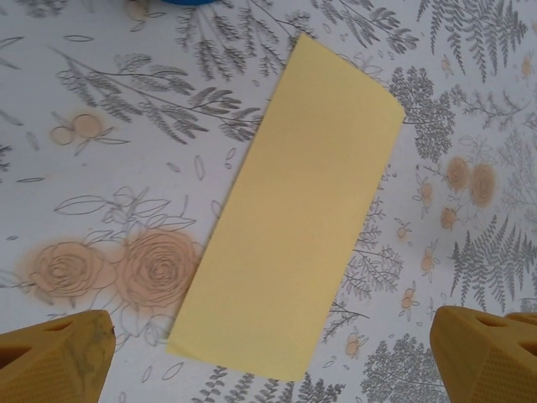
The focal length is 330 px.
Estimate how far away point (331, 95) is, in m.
0.21
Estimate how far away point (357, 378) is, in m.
0.24
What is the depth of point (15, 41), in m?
0.14
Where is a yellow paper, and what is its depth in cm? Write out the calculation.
Location: (252, 316)
Endpoints: (231, 368), (354, 68)
Span in pixels = √((354 - 231)² + (368 - 68)²) = 324 px
Physical span ≈ 20.6 cm
Depth = focal length × physical span / span in pixels = 330 × 20.6 / 324 = 21.0 cm
